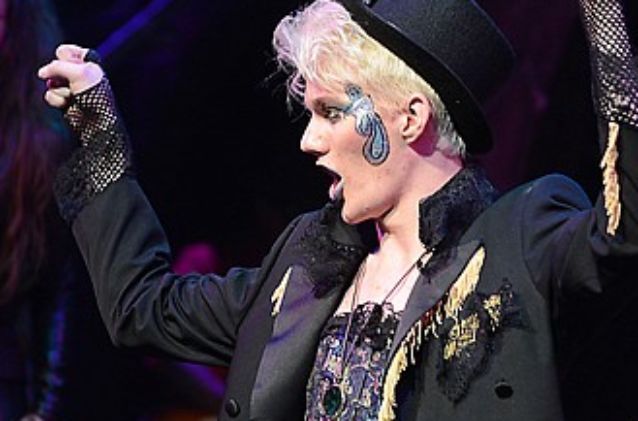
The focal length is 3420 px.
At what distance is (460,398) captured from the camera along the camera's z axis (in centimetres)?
557

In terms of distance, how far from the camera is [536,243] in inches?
221

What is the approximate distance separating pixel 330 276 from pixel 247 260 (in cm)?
632

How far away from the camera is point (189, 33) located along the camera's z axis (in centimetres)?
1199

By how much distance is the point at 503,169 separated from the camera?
33.2 feet

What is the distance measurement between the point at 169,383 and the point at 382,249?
6060 millimetres

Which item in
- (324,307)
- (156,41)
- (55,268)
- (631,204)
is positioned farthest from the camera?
(156,41)

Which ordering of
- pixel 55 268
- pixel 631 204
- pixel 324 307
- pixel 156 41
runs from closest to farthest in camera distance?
pixel 631 204
pixel 324 307
pixel 55 268
pixel 156 41

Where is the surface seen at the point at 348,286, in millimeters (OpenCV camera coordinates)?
(52, 135, 6119)

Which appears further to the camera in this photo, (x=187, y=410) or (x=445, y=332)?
(x=187, y=410)

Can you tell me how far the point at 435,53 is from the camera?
229 inches

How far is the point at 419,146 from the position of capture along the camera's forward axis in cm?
595

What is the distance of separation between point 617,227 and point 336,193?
3.64 ft

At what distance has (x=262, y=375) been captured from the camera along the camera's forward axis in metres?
5.87

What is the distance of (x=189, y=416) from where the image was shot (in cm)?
1202

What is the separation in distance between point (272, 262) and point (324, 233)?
0.55 ft

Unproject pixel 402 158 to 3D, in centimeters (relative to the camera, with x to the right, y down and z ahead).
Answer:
(14, -9, 592)

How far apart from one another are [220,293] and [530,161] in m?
3.79

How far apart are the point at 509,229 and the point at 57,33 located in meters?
4.17

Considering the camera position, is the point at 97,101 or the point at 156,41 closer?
the point at 97,101

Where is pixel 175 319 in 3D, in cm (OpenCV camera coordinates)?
(-26, 20, 631)

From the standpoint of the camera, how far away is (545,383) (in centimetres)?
551

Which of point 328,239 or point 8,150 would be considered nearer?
point 328,239
